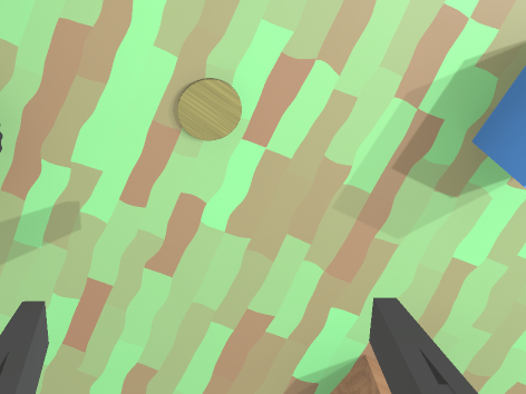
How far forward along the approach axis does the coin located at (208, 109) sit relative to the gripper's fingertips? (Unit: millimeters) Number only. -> 97
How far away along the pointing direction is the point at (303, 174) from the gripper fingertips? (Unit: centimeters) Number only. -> 10
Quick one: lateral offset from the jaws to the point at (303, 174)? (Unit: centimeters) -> 4 to the right
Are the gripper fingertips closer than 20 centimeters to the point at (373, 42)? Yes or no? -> Yes
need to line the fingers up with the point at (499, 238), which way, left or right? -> right
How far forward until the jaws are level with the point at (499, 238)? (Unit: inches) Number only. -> 4
